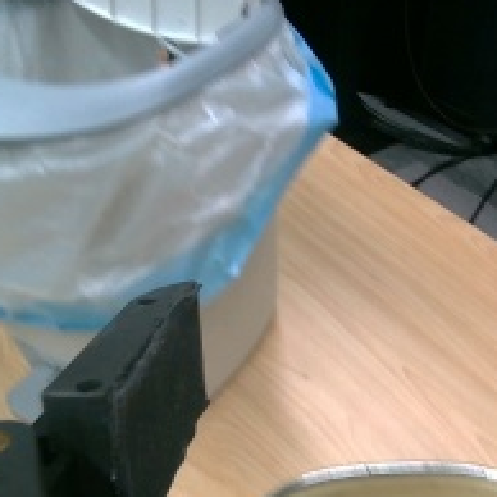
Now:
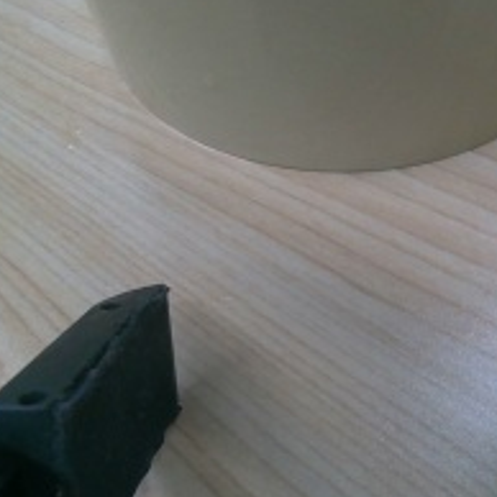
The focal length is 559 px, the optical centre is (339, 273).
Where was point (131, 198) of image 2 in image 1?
out of view
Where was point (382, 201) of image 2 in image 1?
out of view
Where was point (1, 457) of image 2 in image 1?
on the gripper
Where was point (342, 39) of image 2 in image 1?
out of view
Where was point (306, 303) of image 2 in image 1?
out of view
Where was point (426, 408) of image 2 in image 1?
out of view
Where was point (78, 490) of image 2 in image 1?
on the gripper
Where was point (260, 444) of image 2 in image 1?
out of view
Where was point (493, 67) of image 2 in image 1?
out of view
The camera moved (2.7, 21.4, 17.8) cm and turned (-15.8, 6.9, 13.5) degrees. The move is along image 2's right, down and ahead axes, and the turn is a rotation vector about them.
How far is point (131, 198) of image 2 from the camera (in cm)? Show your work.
Same point in image 1: out of view, so can't triangulate
Depth ≈ 12.4 cm
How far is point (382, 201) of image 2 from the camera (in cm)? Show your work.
Same point in image 1: out of view, so can't triangulate
Depth ≈ 12.3 cm
